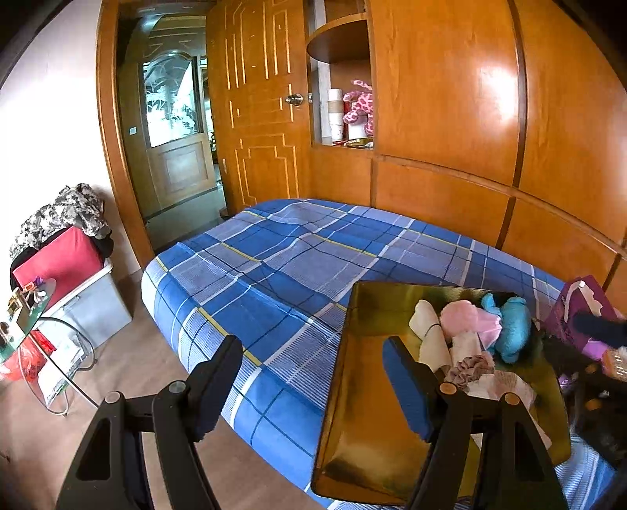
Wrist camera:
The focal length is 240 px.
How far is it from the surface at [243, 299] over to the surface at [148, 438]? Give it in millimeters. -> ~759 millimeters
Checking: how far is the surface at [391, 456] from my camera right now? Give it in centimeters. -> ~18 centimeters
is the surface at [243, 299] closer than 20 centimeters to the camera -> No
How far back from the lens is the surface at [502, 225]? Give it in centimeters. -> ~45 centimeters
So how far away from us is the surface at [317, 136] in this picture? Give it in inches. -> ~45 inches
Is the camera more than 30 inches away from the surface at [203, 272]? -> No
